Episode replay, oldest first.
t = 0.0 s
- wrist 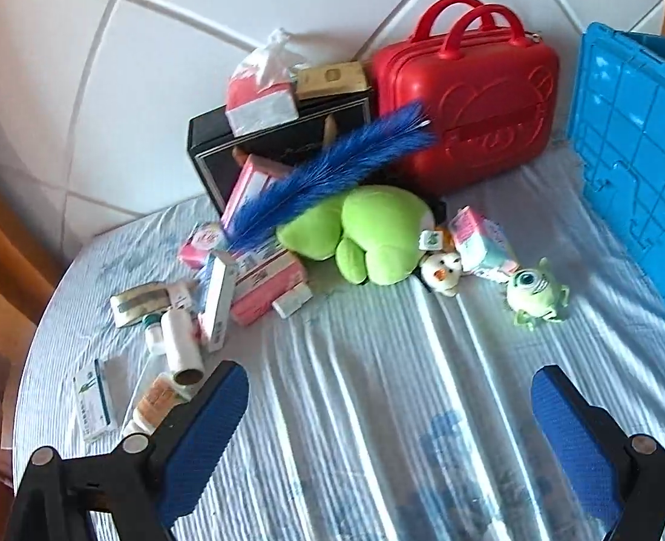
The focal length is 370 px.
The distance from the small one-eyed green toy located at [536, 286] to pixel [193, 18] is 62.2 centimetres.
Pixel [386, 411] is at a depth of 39.7 centimetres.
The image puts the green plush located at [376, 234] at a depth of 45.3 centimetres.
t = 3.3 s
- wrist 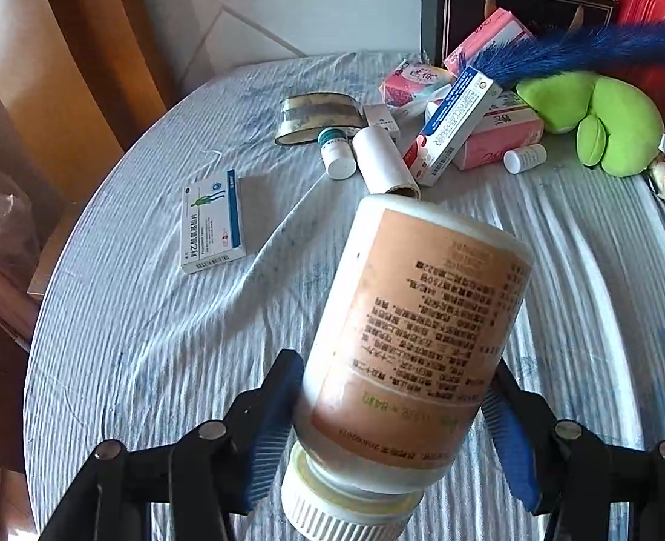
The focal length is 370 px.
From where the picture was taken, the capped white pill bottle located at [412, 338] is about 7.9 centimetres away.
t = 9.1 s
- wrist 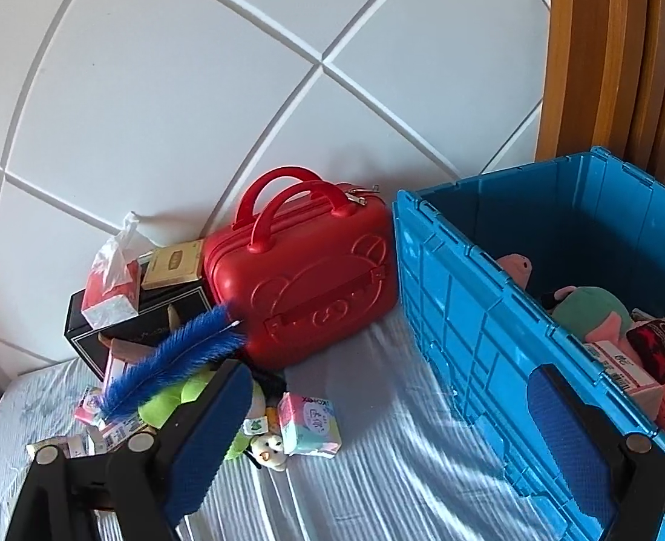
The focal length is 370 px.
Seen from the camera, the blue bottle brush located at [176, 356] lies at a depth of 49.0 centimetres.
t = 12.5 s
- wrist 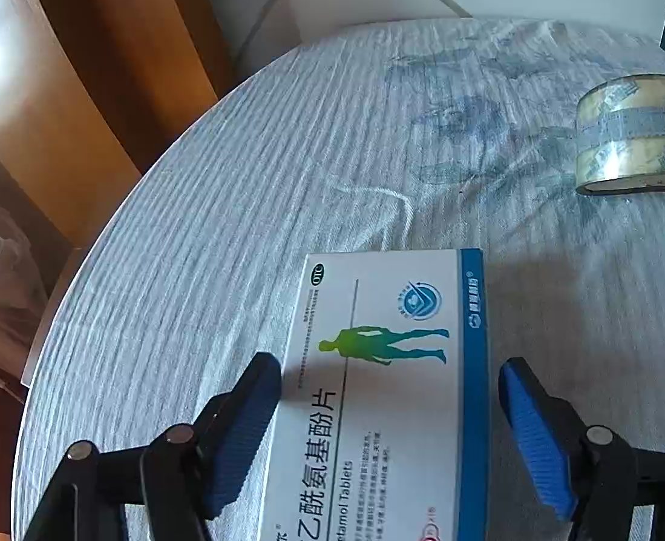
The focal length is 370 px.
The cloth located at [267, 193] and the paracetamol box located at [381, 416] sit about 14.1 centimetres from each other.
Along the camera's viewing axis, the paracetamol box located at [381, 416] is 10.5 centimetres out.
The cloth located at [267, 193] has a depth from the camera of 20.4 centimetres.
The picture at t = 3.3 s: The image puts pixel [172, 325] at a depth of 34.5 centimetres.
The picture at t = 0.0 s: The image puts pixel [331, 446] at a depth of 38.5 centimetres.
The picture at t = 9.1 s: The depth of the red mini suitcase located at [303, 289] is 53.5 centimetres.
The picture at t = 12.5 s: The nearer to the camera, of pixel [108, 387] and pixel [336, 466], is pixel [336, 466].
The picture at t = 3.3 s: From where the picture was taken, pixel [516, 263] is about 7.9 centimetres away.
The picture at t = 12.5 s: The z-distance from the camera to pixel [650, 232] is 12.9 centimetres.
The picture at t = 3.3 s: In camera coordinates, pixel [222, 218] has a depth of 38.4 centimetres.
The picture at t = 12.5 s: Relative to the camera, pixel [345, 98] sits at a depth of 24.4 centimetres.
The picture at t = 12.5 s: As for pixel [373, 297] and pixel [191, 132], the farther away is pixel [191, 132].
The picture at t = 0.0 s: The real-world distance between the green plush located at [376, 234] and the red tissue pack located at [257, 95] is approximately 23.2 centimetres.
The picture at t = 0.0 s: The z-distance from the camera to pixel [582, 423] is 7.0 centimetres.
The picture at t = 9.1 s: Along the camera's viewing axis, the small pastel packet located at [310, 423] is 47.8 centimetres out.
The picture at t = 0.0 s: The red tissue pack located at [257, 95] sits 42.5 centimetres from the camera.
